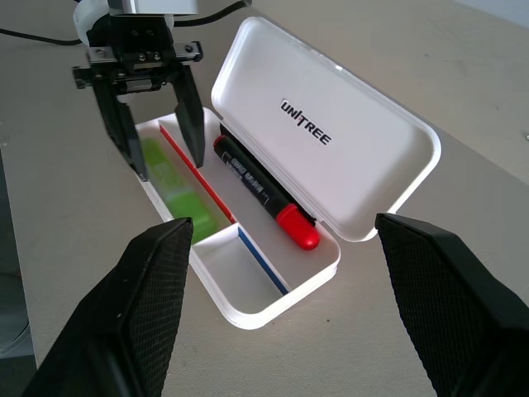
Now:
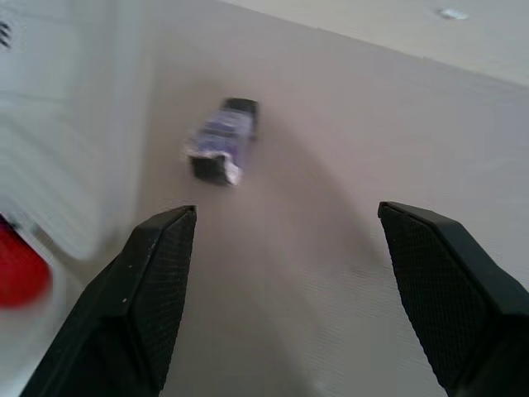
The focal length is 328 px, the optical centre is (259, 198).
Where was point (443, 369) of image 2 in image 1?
on the gripper
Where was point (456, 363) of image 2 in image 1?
on the gripper
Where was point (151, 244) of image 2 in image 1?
on the gripper
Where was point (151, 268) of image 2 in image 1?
on the gripper
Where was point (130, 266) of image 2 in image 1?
on the gripper
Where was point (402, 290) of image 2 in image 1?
on the gripper
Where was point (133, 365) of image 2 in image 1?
on the gripper
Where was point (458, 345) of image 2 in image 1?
on the gripper
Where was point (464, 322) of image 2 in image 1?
on the gripper
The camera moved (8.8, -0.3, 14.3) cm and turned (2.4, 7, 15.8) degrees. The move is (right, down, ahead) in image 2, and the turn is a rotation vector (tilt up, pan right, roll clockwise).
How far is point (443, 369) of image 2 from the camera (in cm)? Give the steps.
Same point in image 1: it moves with the camera, so can't triangulate
Estimated depth ≈ 6.7 cm
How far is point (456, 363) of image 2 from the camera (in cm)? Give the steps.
Same point in image 1: it moves with the camera, so can't triangulate
Estimated depth ≈ 6.4 cm
